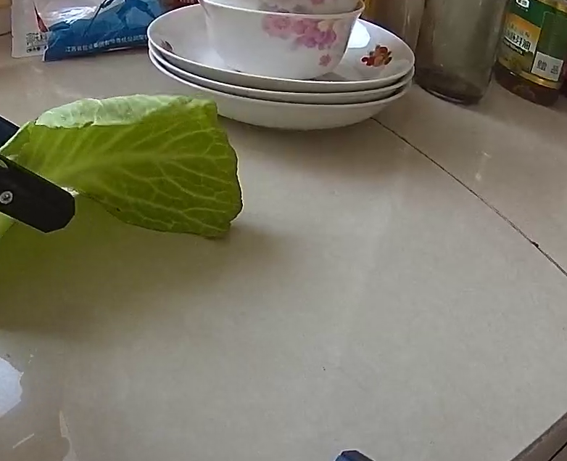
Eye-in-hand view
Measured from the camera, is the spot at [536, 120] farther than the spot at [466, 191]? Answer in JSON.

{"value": true}

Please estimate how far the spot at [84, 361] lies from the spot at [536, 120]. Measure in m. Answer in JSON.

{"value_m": 0.428}

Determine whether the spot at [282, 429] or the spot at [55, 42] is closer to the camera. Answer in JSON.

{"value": "spot at [282, 429]"}

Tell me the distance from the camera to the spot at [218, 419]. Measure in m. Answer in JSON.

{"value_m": 0.174}

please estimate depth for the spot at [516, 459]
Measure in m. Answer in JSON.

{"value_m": 0.180}

